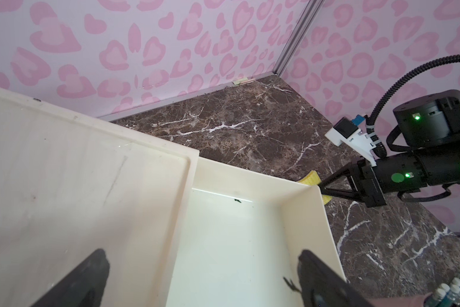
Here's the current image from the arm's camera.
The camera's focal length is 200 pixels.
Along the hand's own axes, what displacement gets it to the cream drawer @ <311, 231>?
Right by 0.121 metres, down by 0.089 metres and forward by 0.093 metres.
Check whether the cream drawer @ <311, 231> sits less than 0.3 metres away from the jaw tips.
Yes.
